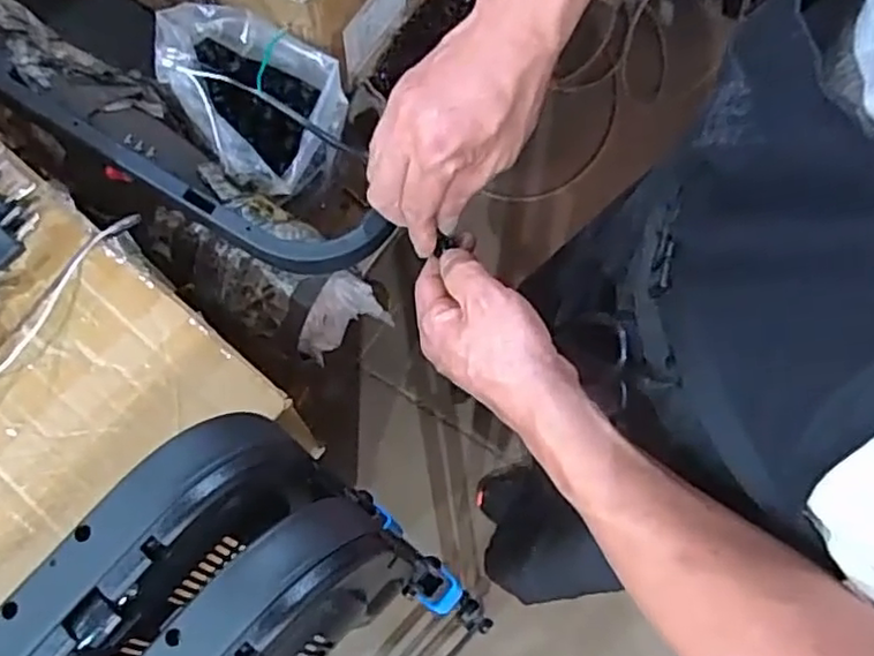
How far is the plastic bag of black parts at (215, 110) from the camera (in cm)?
67.2
